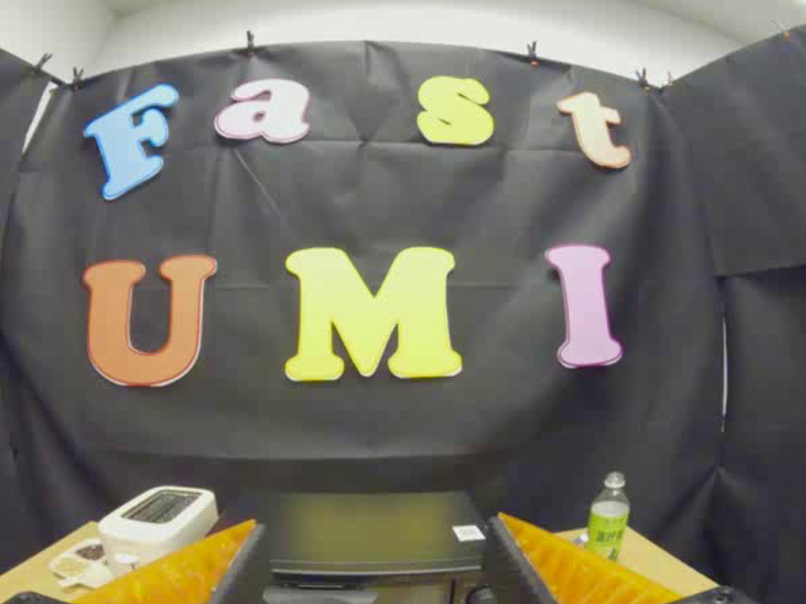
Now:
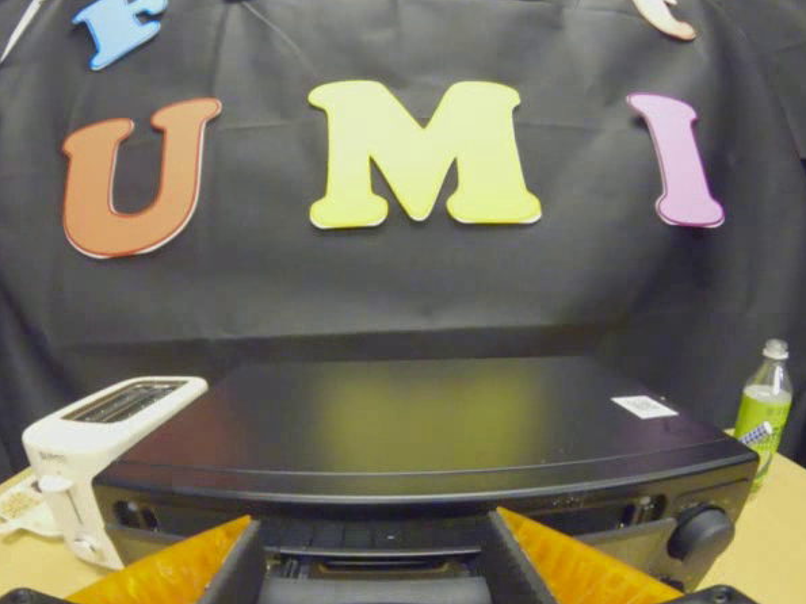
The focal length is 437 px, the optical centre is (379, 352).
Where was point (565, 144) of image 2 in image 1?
[488, 302]
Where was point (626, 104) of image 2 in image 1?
[544, 259]
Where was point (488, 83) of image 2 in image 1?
[430, 248]
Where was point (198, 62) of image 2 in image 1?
[197, 213]
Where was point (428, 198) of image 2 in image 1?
[374, 358]
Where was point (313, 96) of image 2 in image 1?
[289, 262]
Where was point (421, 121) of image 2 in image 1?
[373, 289]
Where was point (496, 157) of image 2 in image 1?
[429, 322]
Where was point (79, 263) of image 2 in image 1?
[102, 385]
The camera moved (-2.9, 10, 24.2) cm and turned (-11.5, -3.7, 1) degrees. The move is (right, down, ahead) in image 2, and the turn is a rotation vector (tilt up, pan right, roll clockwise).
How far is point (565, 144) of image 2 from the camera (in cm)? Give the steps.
In image 1: (488, 302)
Lens distortion: too large to triangulate
Depth ≈ 59.9 cm
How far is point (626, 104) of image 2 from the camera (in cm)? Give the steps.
In image 1: (544, 259)
Lens distortion: too large to triangulate
Depth ≈ 57.0 cm
